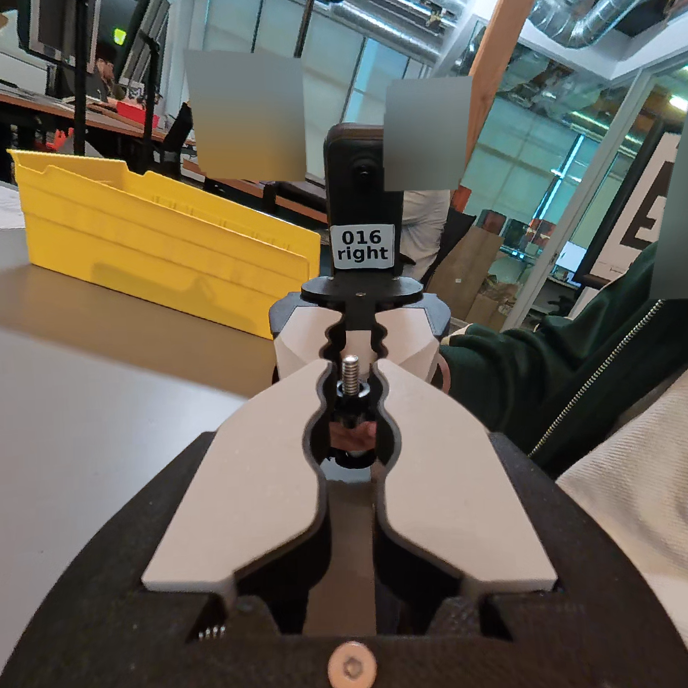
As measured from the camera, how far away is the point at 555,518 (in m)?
0.07

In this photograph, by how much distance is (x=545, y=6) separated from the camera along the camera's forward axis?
3402 mm

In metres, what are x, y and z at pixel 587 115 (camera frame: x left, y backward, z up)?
(-2.766, -4.862, 2.504)

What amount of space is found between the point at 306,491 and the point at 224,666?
0.03m

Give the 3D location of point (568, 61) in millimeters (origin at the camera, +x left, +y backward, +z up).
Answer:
(-1913, -3720, 2338)

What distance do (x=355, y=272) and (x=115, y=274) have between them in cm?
29.4

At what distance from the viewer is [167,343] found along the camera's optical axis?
0.38m

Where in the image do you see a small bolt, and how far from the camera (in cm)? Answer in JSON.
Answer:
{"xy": [350, 374], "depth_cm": 13.8}

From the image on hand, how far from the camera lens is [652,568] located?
213mm

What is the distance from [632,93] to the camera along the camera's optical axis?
11.142 feet

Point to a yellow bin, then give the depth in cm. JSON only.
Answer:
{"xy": [146, 226], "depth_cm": 41.8}

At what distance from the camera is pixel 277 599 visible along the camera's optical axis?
66 millimetres

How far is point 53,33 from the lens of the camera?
107.8 cm

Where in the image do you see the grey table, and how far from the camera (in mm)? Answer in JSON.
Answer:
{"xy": [4, 431], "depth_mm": 227}

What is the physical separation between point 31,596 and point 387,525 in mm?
171

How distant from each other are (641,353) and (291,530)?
0.976ft

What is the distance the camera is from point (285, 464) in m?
0.08
